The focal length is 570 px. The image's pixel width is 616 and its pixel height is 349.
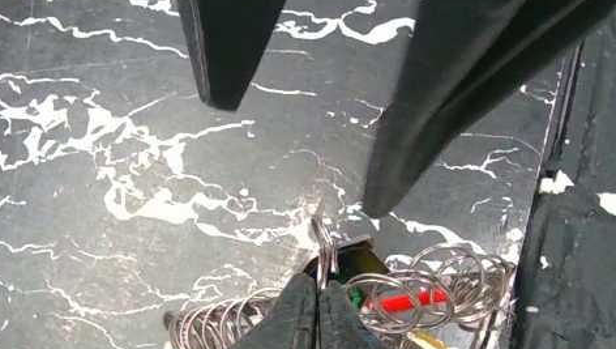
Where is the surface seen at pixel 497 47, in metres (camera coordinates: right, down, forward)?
(0.040, -0.027, 0.120)

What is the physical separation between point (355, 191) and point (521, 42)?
183 millimetres

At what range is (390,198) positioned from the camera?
5.44 inches

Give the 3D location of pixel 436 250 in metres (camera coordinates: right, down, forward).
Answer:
(0.065, 0.038, 0.281)

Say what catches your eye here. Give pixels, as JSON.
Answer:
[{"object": "keyring", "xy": [435, 294]}]

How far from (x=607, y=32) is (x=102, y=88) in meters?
0.302

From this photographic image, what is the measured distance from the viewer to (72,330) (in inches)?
10.76

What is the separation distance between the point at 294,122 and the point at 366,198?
18.1 centimetres

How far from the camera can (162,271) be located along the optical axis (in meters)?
0.284

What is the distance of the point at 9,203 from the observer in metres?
0.307

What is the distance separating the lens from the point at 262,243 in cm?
28.8

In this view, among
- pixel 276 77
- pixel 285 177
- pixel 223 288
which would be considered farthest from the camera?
pixel 276 77

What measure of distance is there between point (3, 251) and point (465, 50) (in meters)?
0.276

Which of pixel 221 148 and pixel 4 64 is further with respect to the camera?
pixel 4 64

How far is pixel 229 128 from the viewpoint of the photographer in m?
0.321

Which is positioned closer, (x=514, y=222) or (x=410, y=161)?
(x=410, y=161)

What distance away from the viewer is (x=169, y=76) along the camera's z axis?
339mm

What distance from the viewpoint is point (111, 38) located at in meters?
0.355
